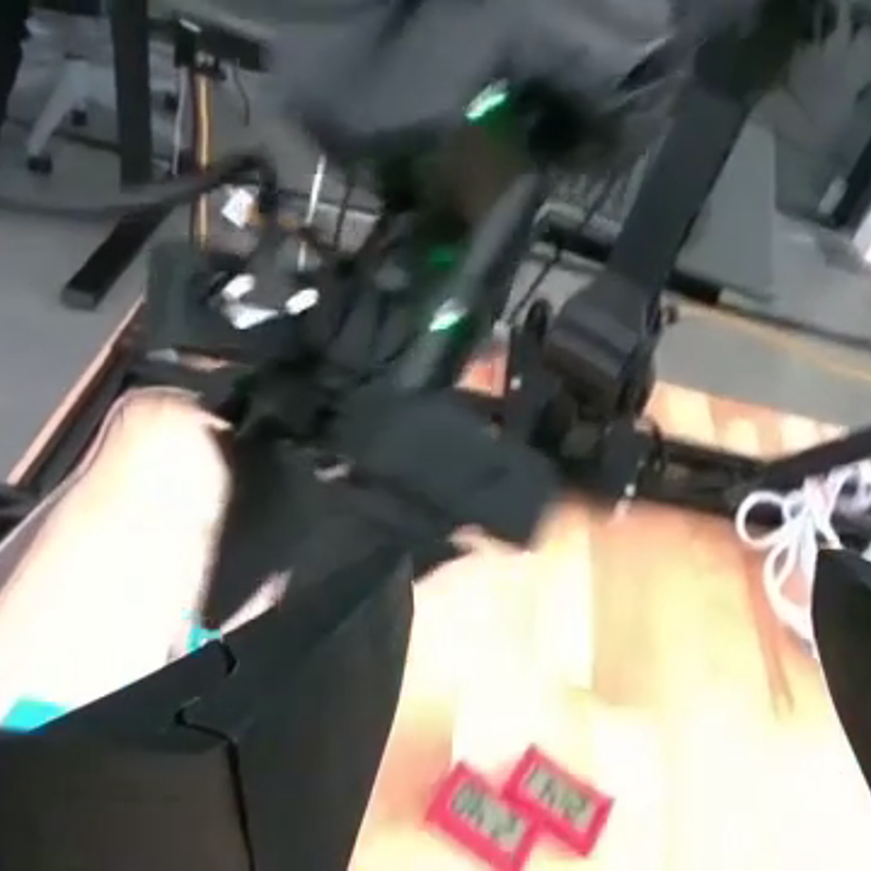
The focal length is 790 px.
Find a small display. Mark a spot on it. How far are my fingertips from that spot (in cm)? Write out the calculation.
Where the fingertips would meet: at (610, 581), depth ≈ 11.0 cm
Small display: at (560, 799), depth ≈ 47.4 cm
Ahead = object depth - fingertip depth = 47.4 - 11.0 = 36.4 cm
Right of the fingertips ≈ 0.4 cm
Down from the fingertips ≈ 19.7 cm
Total distance = √(ahead² + right² + down²) = √(36.4² + 0.4² + 19.7²) = 41.4 cm
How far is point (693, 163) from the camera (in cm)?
53.1
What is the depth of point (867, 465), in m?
0.731
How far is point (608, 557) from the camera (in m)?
0.641
